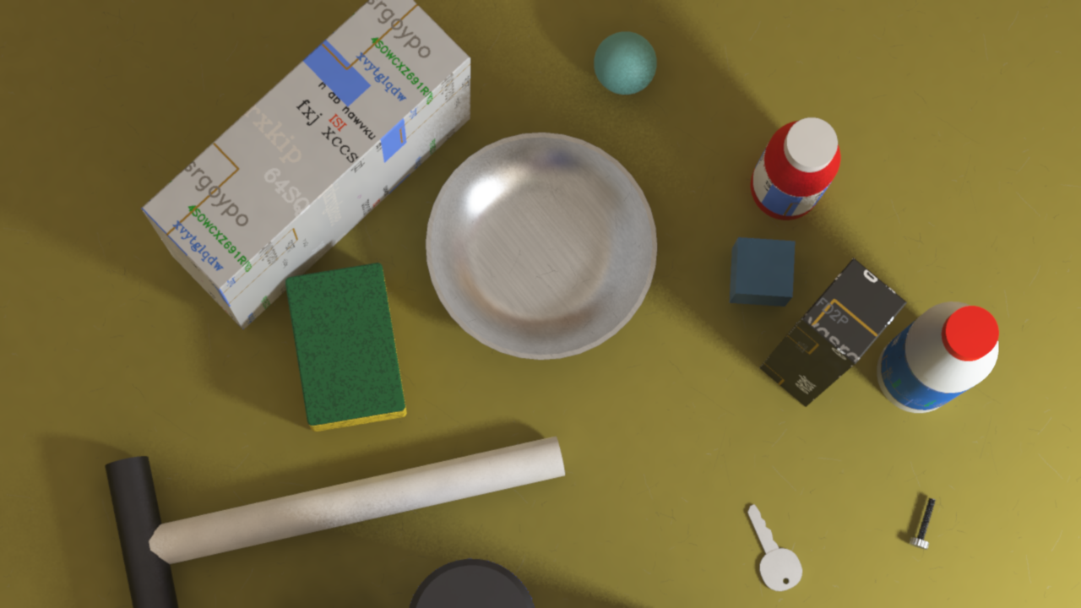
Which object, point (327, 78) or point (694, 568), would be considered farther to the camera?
point (694, 568)

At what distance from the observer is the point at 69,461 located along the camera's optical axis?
57.87 inches

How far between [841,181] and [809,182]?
0.331ft

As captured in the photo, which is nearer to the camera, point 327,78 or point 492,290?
point 327,78

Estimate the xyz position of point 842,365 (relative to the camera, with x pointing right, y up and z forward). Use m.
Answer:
(0.168, -0.034, 1.323)

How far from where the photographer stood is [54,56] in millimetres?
1512

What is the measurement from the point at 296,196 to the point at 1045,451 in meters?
0.499

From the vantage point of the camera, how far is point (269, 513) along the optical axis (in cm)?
144.3

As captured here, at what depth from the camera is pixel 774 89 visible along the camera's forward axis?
152.3 centimetres

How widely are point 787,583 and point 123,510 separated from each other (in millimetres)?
409

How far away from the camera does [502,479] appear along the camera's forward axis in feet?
4.767

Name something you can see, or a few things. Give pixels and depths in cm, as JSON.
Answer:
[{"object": "bottle", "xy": [938, 356], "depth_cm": 135.9}, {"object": "box", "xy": [314, 155], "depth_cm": 135.8}]

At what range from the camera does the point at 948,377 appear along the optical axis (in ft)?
4.487

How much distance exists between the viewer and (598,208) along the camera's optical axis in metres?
1.499

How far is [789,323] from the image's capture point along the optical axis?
4.915ft

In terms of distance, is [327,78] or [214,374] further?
[214,374]

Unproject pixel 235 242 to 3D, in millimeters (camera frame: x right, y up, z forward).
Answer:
(-173, 35, 1348)

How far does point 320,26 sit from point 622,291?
0.852 ft
